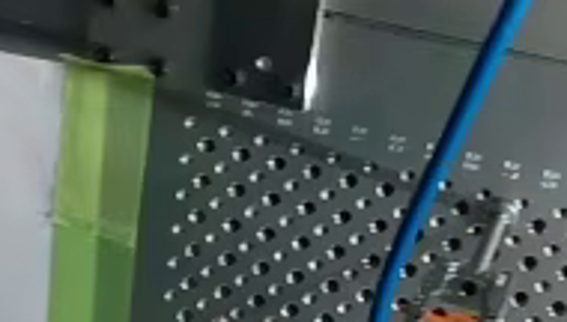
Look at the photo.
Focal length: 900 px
Who's closer to the camera, pixel (x=85, y=275) or pixel (x=410, y=105)?
[1] pixel (x=410, y=105)
[2] pixel (x=85, y=275)
1
Who's closer to the camera, pixel (x=79, y=299) or pixel (x=463, y=156)?
[1] pixel (x=463, y=156)
[2] pixel (x=79, y=299)
1
Estimate the distance between the camera and pixel (x=505, y=221).
[1] 0.303 metres
[2] 0.912 metres
[3] 0.437 metres
[4] 0.632 metres
3
